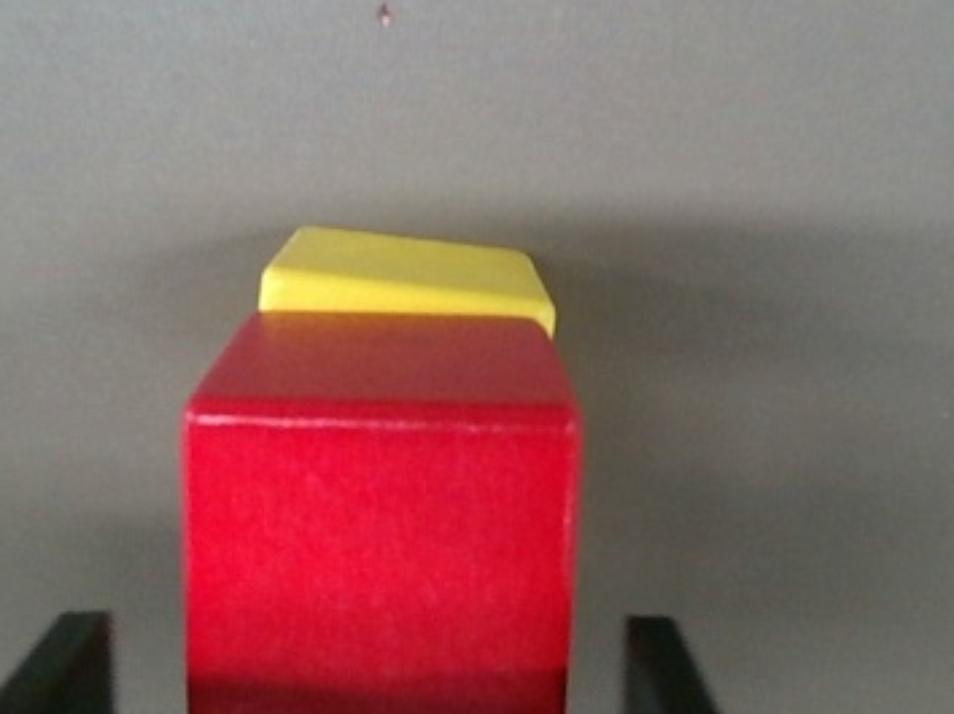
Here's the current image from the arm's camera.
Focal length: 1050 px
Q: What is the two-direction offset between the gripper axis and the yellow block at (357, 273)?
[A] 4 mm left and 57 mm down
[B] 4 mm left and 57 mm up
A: B
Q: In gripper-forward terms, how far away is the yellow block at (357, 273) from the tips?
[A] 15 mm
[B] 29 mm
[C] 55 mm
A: B
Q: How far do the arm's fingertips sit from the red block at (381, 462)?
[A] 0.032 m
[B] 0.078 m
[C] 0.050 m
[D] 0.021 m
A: C
